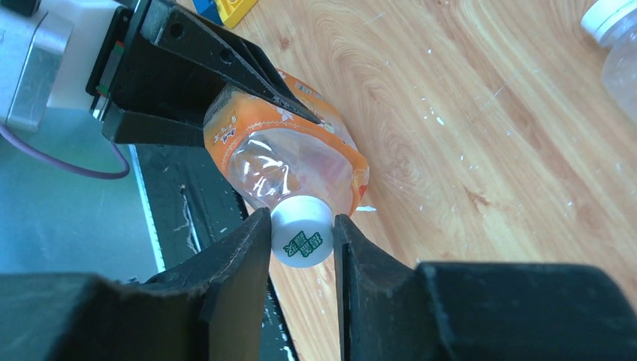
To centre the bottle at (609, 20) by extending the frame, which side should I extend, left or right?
Right.
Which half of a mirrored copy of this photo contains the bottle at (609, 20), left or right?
Left.
